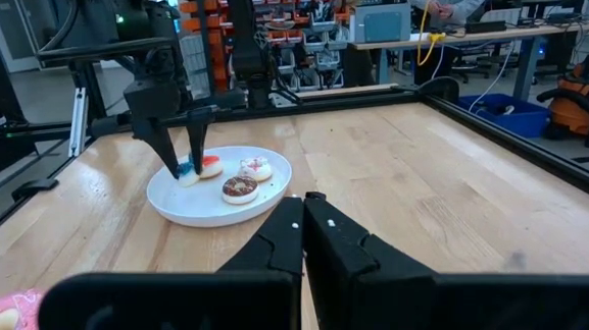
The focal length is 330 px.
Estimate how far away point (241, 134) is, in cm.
65.8
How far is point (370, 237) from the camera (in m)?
0.072
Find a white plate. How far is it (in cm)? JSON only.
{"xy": [191, 206], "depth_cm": 42.4}
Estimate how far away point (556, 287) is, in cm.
3.5
